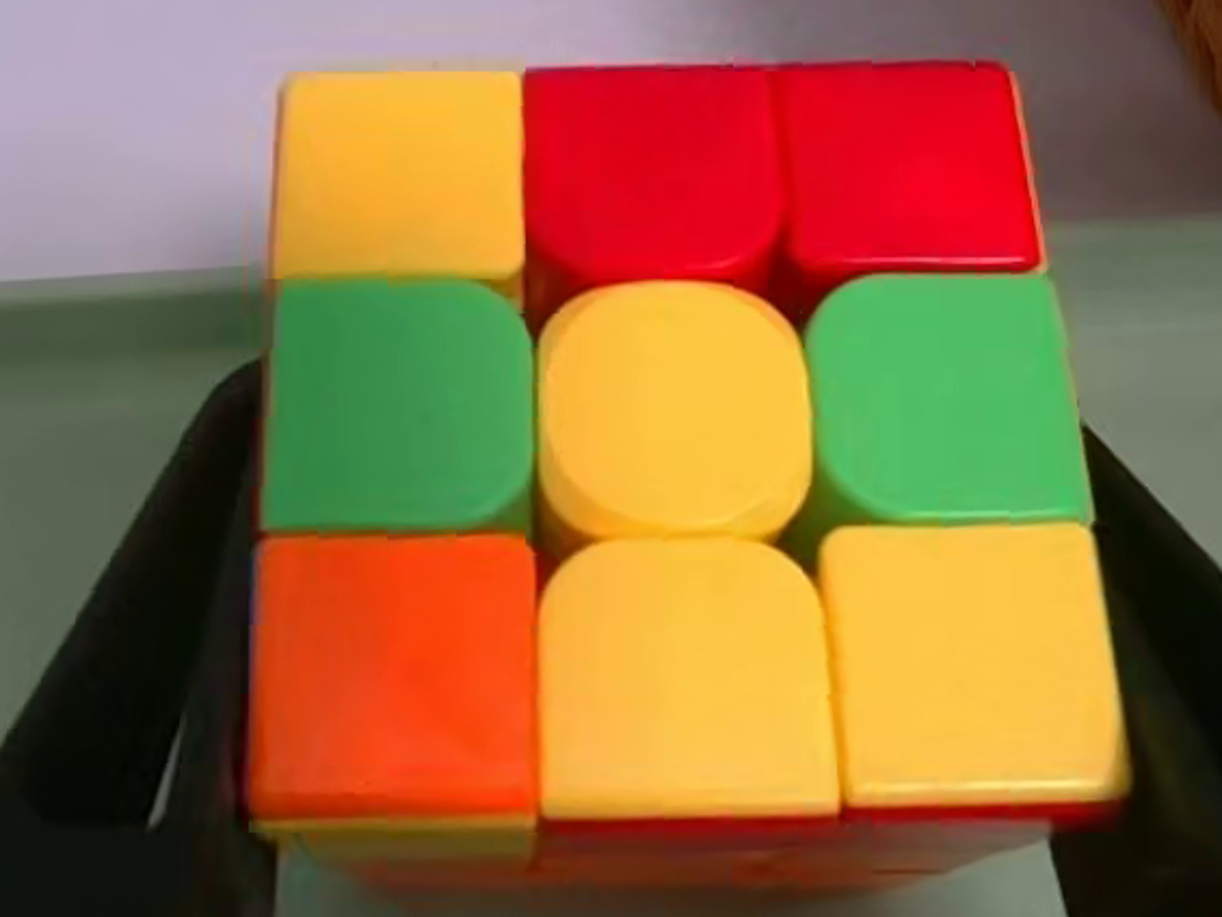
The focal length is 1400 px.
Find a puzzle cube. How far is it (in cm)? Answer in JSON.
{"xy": [606, 701], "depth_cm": 9.1}
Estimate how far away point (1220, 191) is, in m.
0.17
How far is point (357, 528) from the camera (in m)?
0.10
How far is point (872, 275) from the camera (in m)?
0.10
